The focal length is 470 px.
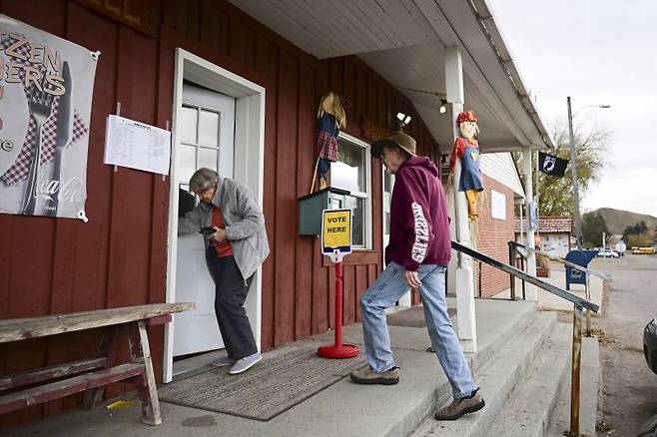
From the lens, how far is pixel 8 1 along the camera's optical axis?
2.42 meters

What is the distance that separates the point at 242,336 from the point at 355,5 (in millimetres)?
2730

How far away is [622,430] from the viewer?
3.64 metres

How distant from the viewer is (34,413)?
8.14 ft

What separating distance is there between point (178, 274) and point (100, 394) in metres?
1.15

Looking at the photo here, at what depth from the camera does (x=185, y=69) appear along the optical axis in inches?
139

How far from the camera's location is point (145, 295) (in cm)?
307

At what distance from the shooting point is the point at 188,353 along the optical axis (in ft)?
12.3

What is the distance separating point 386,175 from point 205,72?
3.64 meters

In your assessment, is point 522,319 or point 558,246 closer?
point 522,319

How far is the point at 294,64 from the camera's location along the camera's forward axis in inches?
182

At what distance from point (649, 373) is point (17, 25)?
21.2 feet

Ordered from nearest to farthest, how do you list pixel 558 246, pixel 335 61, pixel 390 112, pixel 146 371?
1. pixel 146 371
2. pixel 335 61
3. pixel 390 112
4. pixel 558 246

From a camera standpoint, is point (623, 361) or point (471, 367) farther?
point (623, 361)

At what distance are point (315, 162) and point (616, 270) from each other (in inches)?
977

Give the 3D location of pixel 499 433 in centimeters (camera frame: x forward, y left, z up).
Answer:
(300, -109, -137)

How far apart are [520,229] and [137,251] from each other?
1812cm

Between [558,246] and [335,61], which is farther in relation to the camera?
[558,246]

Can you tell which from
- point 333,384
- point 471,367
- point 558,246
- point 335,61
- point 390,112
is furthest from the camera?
point 558,246

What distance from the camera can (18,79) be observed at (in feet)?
8.08

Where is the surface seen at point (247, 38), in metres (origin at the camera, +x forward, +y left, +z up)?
(4.01, 0.69, 1.54)

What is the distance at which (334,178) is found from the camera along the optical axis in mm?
5441

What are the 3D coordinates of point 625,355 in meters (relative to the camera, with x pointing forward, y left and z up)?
(6.01, -3.79, -1.75)
